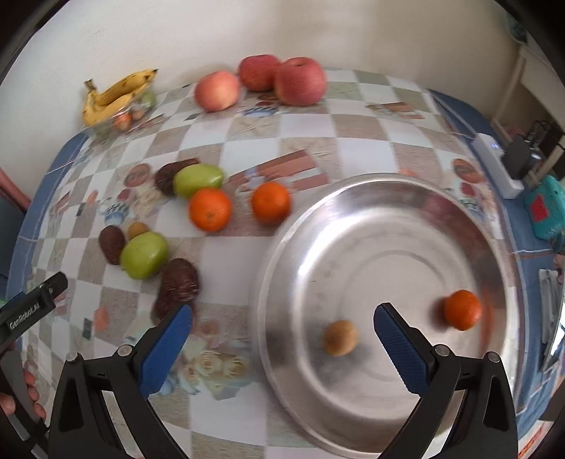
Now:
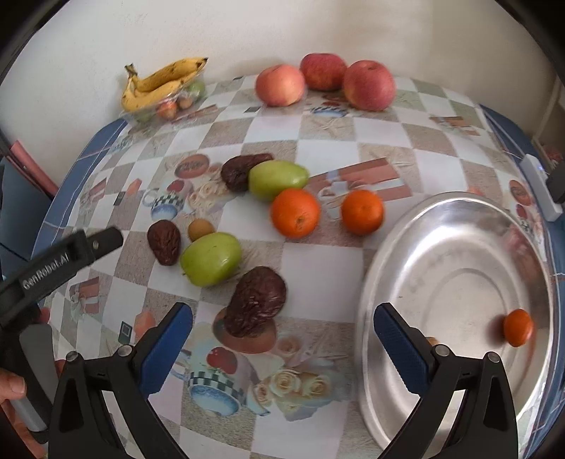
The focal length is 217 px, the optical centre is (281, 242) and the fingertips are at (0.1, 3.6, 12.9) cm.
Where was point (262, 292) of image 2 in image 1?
[177, 279]
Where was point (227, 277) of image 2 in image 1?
[158, 270]
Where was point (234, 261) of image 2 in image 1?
[162, 256]
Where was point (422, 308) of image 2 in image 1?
[338, 291]
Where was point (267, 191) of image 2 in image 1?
[188, 193]
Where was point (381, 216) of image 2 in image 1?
[286, 205]
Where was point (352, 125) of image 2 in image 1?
[278, 122]
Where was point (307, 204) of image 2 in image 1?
[217, 200]
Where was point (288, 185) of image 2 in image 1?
[204, 186]
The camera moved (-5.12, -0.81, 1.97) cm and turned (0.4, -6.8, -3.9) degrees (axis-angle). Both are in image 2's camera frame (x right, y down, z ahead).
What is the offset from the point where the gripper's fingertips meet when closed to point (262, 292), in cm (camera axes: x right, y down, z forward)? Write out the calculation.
In image 1: (177, 279)
Lens distortion: too large to triangulate
Estimated depth: about 14.0 cm
Right of the camera = (x - centre x) * depth / focal length = (262 - 281) * 14.0 / 217 = -1.2 cm
Down from the camera = (y - centre y) * depth / focal length = (292 - 242) * 14.0 / 217 = 3.2 cm
From the fingertips = (right, down, depth) - fingertips = (-1.2, 3.2, 14.0) - (0.1, 3.6, 12.9) = (-1.3, -0.4, 1.1) cm
Would closing now pinch that exact spot? maybe
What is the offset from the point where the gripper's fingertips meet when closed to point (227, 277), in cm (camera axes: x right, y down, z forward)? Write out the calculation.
In image 1: (158, 270)
Lens distortion: too large to triangulate
Estimated depth: about 16.4 cm
Right of the camera = (x - centre x) * depth / focal length = (227 - 281) * 16.4 / 217 = -4.1 cm
Down from the camera = (y - centre y) * depth / focal length = (277 - 242) * 16.4 / 217 = 2.6 cm
From the fingertips = (right, down, depth) - fingertips = (-4.1, 2.6, 16.4) - (0.1, 3.6, 12.9) = (-4.2, -1.0, 3.5) cm
Would closing now pinch that exact spot? no
